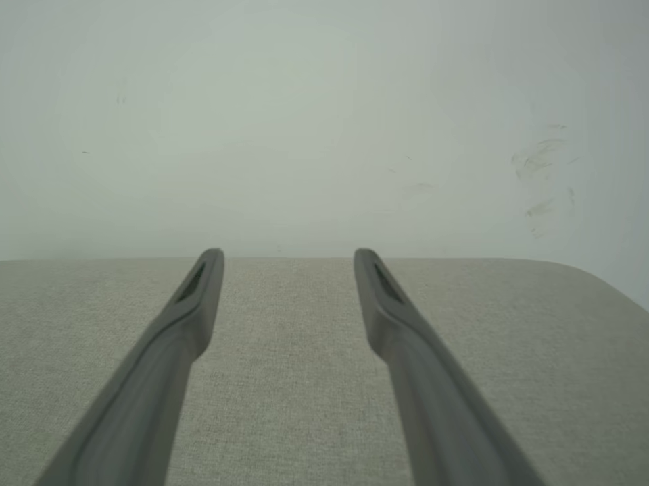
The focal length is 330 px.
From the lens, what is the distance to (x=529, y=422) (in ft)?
0.832

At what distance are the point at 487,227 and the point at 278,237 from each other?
397mm

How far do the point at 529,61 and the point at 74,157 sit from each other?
0.844 meters

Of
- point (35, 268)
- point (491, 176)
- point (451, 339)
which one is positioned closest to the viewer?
point (451, 339)

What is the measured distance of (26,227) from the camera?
0.679m

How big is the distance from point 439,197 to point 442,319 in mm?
329

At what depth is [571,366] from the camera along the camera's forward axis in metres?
0.304

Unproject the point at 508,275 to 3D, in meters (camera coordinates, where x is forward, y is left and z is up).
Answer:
(0.460, -0.239, -0.042)

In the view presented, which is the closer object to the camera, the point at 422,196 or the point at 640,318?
the point at 640,318

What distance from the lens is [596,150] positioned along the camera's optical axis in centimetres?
59.2

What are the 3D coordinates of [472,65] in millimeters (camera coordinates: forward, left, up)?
(546, -234, 284)

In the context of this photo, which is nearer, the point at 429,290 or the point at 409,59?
the point at 429,290

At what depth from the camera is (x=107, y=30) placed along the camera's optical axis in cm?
52.6

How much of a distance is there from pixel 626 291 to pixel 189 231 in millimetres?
887

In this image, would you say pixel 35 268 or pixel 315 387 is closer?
pixel 315 387

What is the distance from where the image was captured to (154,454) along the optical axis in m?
0.059

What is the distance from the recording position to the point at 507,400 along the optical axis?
10.62 inches

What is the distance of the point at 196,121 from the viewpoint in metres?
0.585

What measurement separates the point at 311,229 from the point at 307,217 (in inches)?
1.06

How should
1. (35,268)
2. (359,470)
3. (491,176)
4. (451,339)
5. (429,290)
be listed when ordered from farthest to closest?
1. (491,176)
2. (35,268)
3. (429,290)
4. (451,339)
5. (359,470)

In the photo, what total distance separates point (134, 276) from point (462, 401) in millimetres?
485

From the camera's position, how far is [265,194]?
63.7cm

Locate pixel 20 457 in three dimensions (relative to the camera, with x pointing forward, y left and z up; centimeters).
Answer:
(20.7, 22.0, -15.8)
